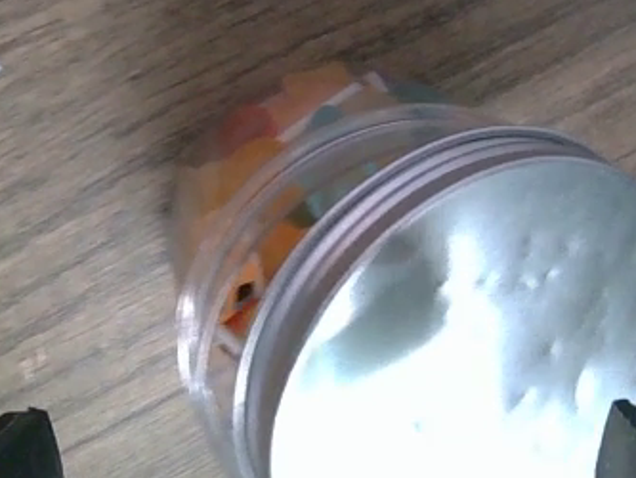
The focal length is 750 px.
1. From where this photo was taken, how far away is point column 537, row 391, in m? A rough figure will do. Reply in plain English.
From the viewpoint of this photo, point column 537, row 391 is 0.13 m away.
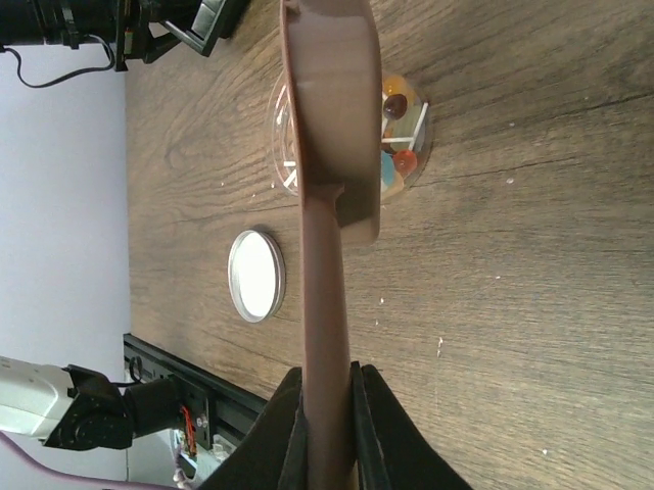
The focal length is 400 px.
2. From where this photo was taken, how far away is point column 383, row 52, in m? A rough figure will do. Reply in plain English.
From the viewpoint of this photo, point column 383, row 52 is 0.26 m away.
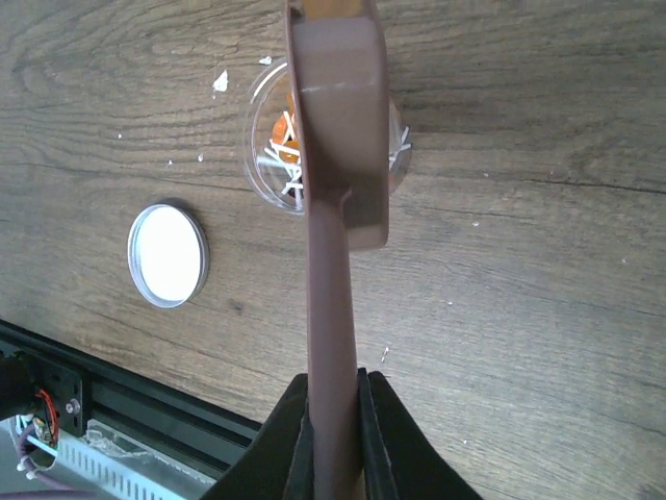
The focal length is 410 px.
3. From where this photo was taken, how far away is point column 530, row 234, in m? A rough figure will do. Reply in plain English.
From the viewpoint of this photo, point column 530, row 234 is 0.22 m away.
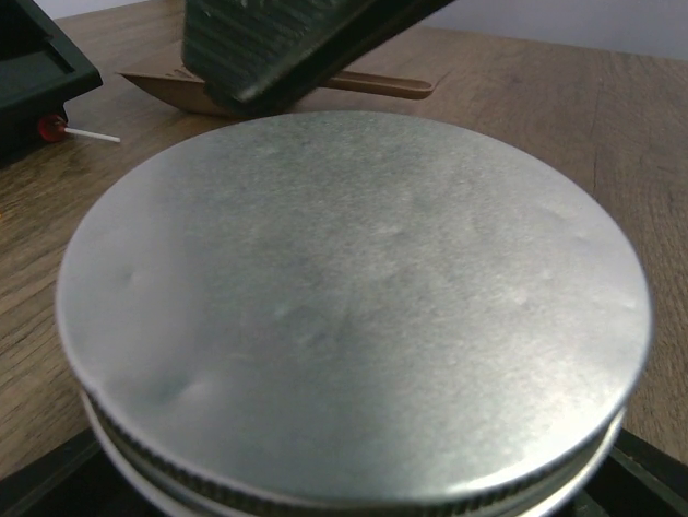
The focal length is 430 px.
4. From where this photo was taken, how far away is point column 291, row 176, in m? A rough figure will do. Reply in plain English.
From the viewpoint of this photo, point column 291, row 176 is 0.08 m away.
